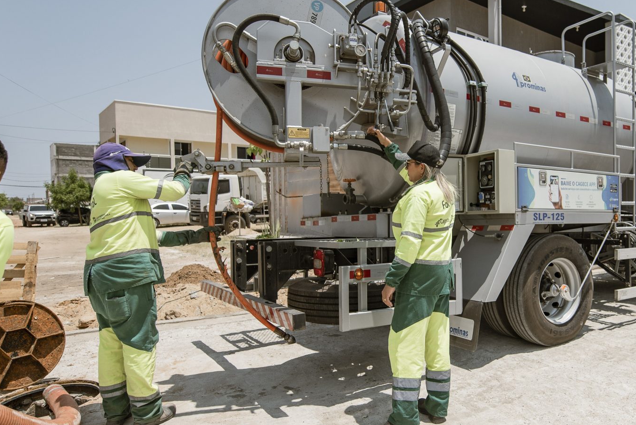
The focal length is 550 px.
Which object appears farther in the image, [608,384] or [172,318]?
[172,318]

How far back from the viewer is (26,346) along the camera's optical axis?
4660mm

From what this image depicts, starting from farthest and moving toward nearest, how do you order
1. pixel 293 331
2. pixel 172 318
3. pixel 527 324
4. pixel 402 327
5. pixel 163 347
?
pixel 172 318 → pixel 163 347 → pixel 527 324 → pixel 293 331 → pixel 402 327

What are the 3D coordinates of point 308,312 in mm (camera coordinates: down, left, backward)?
(797, 50, -4451)

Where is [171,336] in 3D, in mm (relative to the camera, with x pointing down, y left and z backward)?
(1341, 1513, -6300)

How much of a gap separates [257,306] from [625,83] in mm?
5111

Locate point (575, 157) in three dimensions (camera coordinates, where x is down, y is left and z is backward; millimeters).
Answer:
(-590, -2735, -5422)

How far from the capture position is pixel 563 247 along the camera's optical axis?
5099mm

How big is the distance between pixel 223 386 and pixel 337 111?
236 cm

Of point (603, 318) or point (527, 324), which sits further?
point (603, 318)

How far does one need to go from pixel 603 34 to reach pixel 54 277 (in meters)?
11.5

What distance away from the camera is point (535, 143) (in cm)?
510

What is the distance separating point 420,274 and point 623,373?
2217mm

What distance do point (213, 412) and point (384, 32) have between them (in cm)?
319

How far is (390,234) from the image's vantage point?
4.68 meters

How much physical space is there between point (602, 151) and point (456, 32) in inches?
88.2

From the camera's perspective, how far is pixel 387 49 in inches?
163

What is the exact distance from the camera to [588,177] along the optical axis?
5190 mm

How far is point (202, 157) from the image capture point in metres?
4.18

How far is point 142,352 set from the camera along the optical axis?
3761 mm

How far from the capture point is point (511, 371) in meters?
4.41

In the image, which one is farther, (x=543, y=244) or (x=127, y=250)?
(x=543, y=244)

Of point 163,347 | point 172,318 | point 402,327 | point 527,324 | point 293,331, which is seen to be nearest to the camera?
point 402,327
